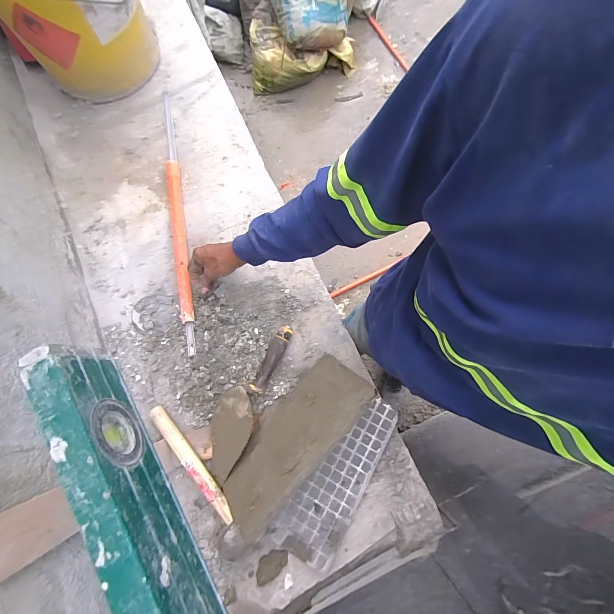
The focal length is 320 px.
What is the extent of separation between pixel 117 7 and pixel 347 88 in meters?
1.30

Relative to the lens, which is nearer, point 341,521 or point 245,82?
point 341,521

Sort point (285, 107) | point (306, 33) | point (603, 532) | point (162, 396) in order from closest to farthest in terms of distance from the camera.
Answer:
point (603, 532) < point (162, 396) < point (306, 33) < point (285, 107)

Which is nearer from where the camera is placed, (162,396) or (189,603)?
(189,603)

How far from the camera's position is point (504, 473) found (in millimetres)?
681

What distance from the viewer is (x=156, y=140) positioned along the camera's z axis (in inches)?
30.55

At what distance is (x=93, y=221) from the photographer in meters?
0.72

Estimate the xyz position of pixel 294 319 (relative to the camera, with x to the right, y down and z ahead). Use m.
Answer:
(-0.027, 0.027, 0.687)

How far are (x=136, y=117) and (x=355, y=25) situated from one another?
60.46 inches

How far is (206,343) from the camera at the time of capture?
658 mm

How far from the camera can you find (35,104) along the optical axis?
78.5cm

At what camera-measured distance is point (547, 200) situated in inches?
6.51

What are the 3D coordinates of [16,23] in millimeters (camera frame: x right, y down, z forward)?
(-540, -527, 599)

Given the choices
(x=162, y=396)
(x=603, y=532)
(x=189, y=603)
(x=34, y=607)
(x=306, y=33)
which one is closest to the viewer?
(x=189, y=603)

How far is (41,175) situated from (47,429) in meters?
0.77

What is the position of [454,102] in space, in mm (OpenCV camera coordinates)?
(86, -119, 187)

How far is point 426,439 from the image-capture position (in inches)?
41.66

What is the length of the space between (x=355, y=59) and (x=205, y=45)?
1.20 metres

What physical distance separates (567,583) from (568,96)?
0.53 meters

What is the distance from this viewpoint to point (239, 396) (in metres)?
0.60

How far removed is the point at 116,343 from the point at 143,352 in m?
0.06

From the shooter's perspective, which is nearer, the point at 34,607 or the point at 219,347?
the point at 34,607

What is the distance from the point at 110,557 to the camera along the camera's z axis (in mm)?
165
